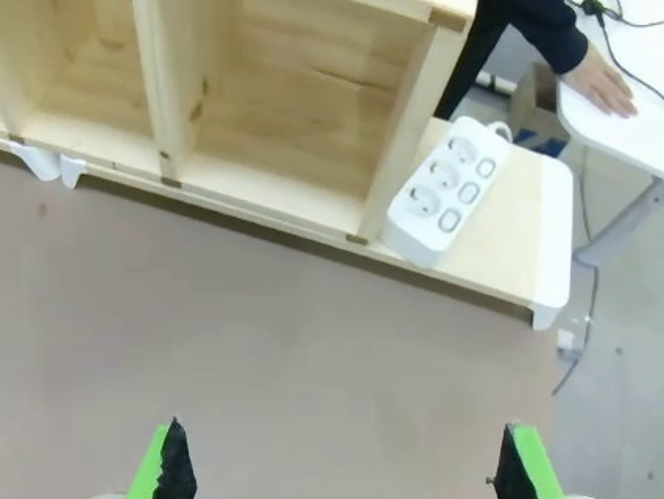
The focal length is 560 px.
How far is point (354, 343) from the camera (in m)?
0.56
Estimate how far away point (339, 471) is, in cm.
50.9
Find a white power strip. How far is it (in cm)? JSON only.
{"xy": [430, 212], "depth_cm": 54.0}
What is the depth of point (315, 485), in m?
0.50
